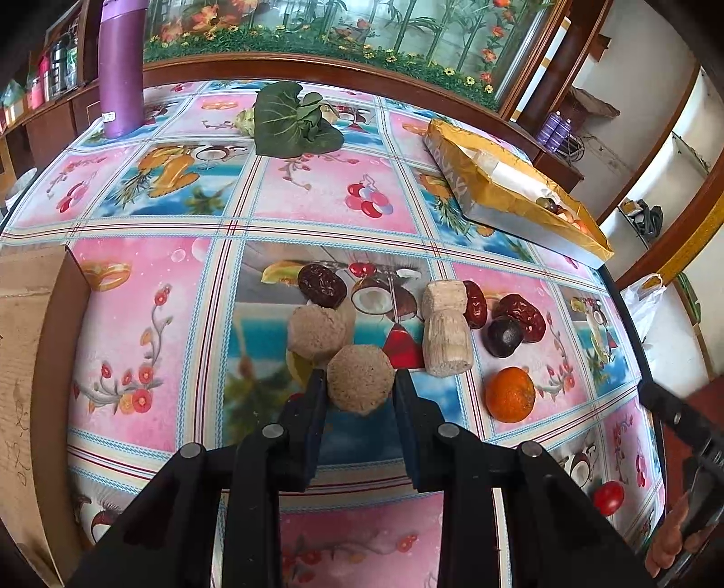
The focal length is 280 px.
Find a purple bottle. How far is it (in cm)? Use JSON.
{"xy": [554, 119], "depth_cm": 90.0}
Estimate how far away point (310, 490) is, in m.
0.101
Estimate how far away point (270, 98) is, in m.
0.194
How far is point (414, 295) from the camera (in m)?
0.176
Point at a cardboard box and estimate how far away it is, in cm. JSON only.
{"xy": [496, 188], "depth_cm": 21.1}
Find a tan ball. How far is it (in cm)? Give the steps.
Location: (360, 374)
Edge pixels: (351, 411), (367, 345)
Size in the image = sqrt((367 - 351)^2 + (411 - 345)^2) = 68 px
Actual size: about 3.0 cm
Depth = focal length * actual size / size in the image = 280 * 3.0 / 68 = 12.4 cm
